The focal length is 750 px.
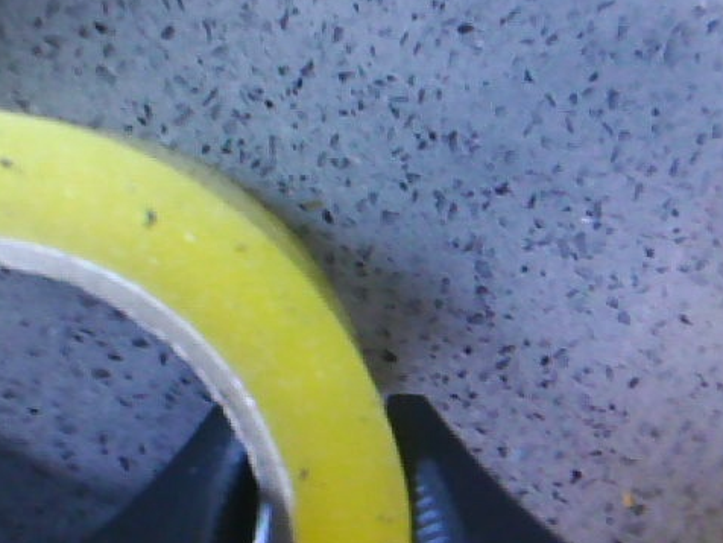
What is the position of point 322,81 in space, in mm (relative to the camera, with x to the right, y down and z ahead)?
(-7, -35, 139)

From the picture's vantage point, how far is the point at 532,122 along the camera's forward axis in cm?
14.5

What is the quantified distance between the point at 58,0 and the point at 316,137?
52 mm

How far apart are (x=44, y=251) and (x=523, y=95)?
9.5 centimetres

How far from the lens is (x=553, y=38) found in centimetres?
14.3

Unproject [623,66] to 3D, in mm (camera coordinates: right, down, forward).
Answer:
(49, -39, 145)

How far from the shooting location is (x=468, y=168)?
0.14 metres

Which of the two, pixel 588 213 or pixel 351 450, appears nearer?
pixel 351 450

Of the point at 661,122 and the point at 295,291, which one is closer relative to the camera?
the point at 295,291

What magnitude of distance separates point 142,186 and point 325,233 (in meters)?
0.06

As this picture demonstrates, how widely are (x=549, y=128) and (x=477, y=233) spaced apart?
0.02m

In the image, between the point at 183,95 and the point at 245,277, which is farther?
the point at 183,95

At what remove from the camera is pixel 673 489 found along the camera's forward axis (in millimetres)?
158

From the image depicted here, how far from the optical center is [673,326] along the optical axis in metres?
0.15

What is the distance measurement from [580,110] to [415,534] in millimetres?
89

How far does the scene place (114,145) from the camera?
0.279ft

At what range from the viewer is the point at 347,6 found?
13.8 cm

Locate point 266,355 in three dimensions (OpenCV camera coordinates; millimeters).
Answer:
(-11, 10, 89)

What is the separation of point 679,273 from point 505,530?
9.3 centimetres

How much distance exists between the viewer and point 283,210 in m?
0.14

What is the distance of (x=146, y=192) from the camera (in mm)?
86
